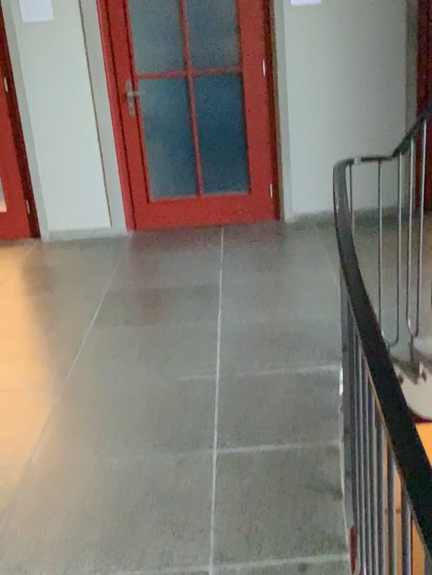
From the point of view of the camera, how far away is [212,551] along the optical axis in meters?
2.46

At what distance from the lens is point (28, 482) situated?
9.66 feet

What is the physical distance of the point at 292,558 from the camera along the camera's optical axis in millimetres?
2365

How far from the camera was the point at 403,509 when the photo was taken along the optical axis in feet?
4.18

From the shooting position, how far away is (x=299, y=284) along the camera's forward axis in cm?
483

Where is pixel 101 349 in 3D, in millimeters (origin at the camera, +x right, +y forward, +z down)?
(-574, 4120, 311)

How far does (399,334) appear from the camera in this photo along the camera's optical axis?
3.39 meters

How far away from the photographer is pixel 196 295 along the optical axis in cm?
479

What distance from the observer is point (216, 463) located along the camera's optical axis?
9.74ft

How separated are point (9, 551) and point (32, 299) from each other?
255cm

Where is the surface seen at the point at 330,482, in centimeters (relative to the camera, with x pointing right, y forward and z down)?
(40, 276, 67)

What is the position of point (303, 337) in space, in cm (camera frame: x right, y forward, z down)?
(44, 406, 25)

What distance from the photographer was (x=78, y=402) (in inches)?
140
